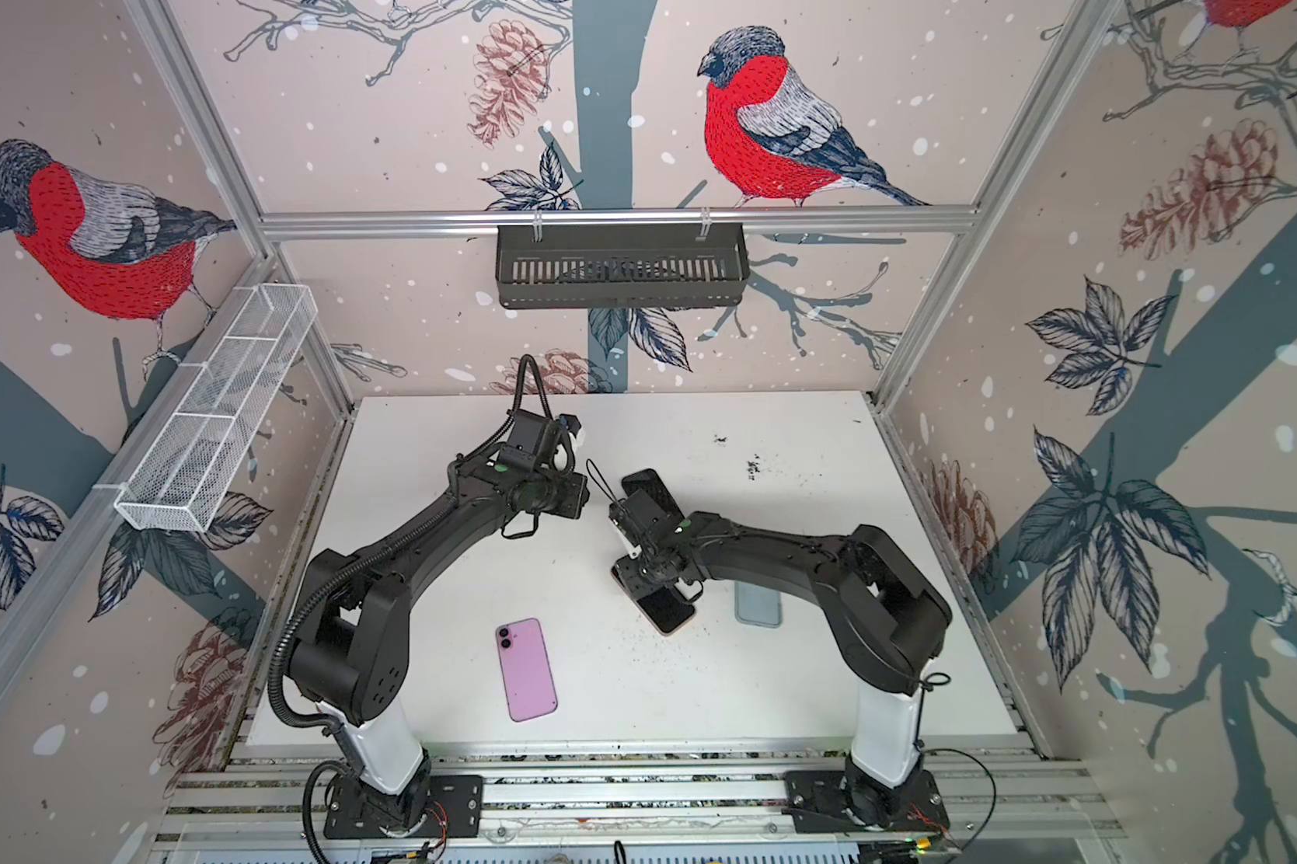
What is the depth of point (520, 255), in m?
0.957
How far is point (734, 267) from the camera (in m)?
0.945
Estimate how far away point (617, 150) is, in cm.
89.7
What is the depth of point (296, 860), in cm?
71.4
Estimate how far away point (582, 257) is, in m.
0.962
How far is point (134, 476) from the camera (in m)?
0.662
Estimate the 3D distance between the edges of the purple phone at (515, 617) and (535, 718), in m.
0.152
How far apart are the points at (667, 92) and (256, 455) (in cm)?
88.4
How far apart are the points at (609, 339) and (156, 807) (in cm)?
102.8
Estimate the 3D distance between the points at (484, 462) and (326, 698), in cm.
28.9
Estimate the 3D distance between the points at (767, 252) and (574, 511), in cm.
60.2
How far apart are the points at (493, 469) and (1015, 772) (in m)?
0.828
